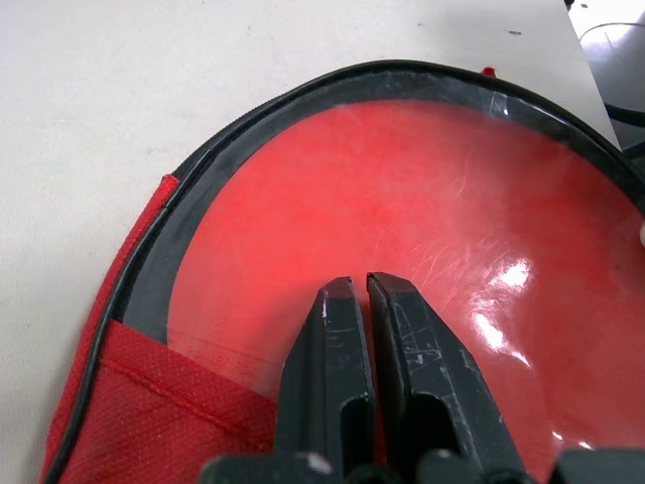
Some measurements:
true distance the spot at [587, 273] to the spot at [397, 210]: 0.061 m.
more remote of the spot at [397, 210] and the spot at [162, 68]: The spot at [162, 68].
the spot at [319, 270] camera distance: 0.110 m.
